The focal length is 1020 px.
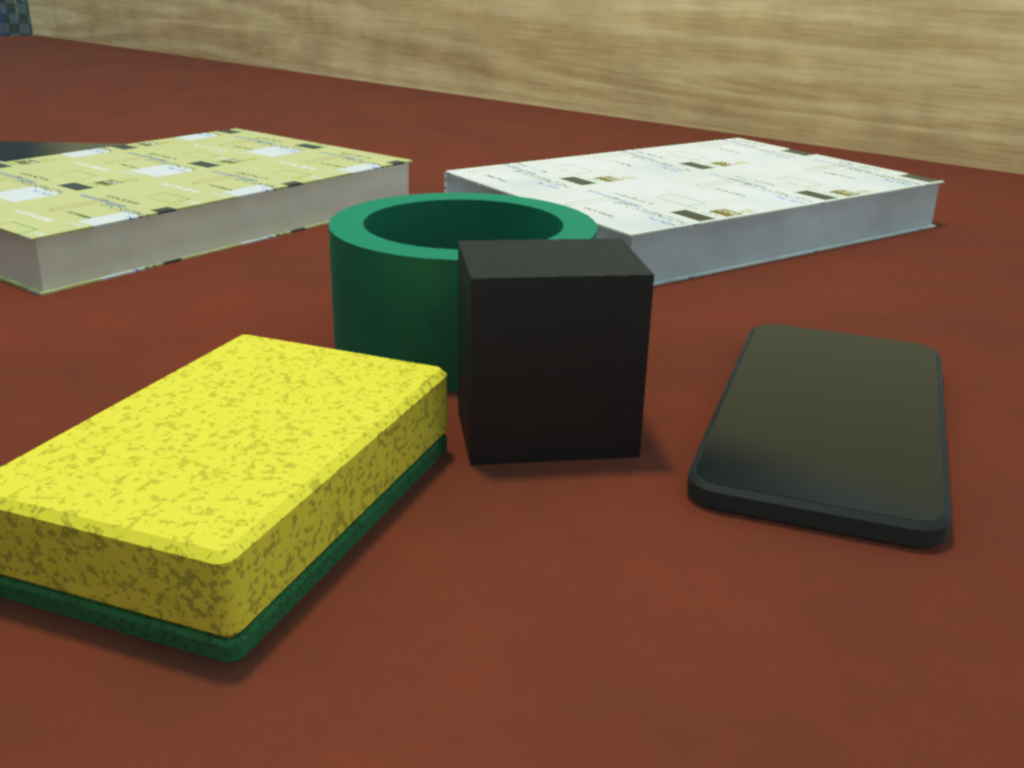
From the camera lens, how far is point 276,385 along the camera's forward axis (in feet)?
0.953

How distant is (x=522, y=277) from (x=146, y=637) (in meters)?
0.135

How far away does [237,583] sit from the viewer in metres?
0.214

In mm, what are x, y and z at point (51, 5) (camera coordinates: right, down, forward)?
(-707, -581, 1562)

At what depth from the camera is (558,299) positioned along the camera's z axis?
29.1cm

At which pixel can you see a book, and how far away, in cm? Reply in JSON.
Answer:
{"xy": [173, 202], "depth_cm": 49.9}

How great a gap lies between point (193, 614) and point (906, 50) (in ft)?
2.403

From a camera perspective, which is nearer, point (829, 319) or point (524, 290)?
point (524, 290)

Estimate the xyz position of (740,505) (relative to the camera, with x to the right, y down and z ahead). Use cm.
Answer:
(6.3, 3.4, 28.1)

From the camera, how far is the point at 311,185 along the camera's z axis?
55.5cm

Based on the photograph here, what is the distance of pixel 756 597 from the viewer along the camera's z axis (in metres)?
0.248

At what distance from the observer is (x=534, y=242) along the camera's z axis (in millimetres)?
321

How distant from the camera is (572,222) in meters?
0.390

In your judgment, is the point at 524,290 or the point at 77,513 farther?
the point at 524,290

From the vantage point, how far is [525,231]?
418 mm

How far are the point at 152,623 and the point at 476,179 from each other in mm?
378

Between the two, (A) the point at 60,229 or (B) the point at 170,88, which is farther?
(B) the point at 170,88

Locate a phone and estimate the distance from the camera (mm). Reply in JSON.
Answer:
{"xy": [831, 437], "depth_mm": 313}

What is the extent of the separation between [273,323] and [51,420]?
4.28 inches
